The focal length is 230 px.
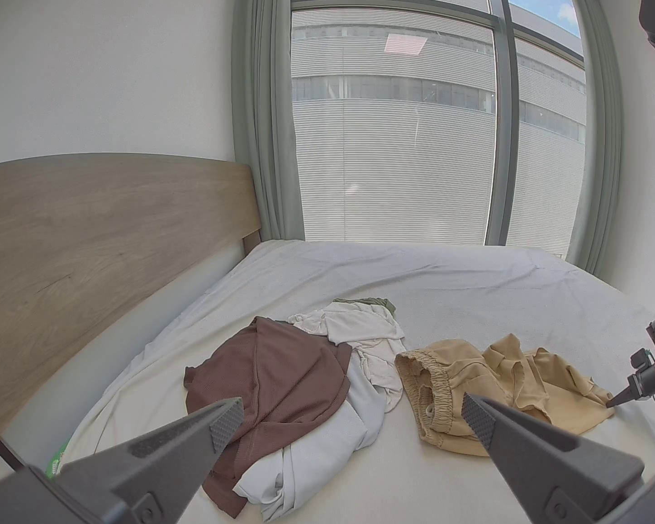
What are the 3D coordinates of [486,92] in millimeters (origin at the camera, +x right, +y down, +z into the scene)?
(1048, -1184, 1194)

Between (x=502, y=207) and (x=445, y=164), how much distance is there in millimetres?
488

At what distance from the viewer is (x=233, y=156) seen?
1294 mm

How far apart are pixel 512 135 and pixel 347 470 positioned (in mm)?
1840

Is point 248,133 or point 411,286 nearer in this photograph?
point 411,286

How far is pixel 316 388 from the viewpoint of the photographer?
0.35m

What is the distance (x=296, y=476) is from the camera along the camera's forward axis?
0.21 m

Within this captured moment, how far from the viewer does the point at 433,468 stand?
235 millimetres

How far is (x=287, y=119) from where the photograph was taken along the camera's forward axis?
3.965ft

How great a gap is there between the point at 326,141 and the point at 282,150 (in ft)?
1.03

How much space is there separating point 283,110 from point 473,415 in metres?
1.47

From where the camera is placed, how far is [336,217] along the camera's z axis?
60.82 inches

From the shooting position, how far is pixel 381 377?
39.6 centimetres

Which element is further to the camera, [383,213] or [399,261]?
[383,213]

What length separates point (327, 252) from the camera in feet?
3.95

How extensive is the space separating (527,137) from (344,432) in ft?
6.33

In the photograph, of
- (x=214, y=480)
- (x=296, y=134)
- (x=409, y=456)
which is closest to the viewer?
(x=214, y=480)

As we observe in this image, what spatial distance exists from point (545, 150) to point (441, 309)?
158.6 centimetres

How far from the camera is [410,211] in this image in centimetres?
149.1

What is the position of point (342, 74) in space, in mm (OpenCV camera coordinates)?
(74, -1187, 1271)

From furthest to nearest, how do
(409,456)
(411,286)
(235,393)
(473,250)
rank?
(473,250)
(411,286)
(235,393)
(409,456)

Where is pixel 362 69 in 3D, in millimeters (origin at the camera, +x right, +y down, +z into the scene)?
(194, -1226, 1249)

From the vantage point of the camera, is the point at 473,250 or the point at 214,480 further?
the point at 473,250
